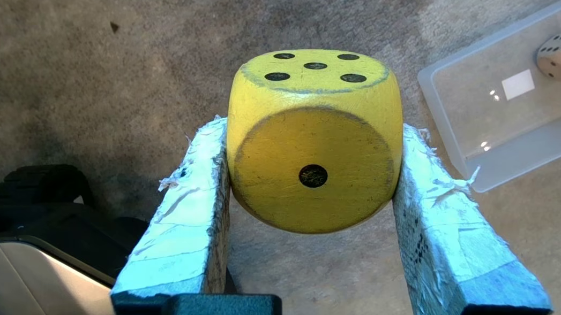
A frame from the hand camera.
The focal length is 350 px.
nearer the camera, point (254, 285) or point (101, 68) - Point (101, 68).
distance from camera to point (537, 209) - 53.9 centimeters.
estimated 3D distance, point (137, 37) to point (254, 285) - 42.4 centimeters.
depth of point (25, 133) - 51.3 centimeters.
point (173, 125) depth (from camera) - 50.7 centimeters.
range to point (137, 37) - 47.3 centimeters.
